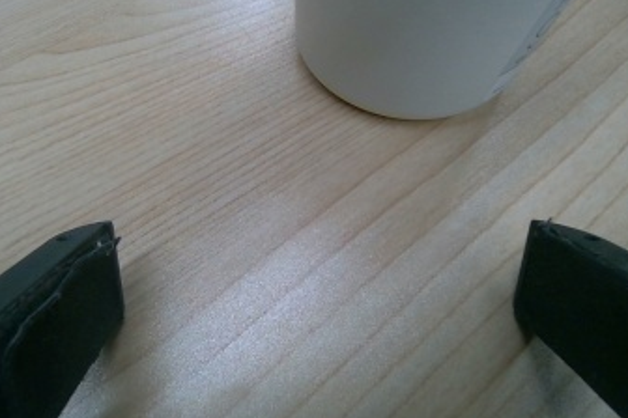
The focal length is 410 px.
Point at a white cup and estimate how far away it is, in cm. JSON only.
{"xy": [415, 51], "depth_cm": 10.4}
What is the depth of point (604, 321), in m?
0.07
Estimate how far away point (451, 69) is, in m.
0.11
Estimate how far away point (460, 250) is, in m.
0.11
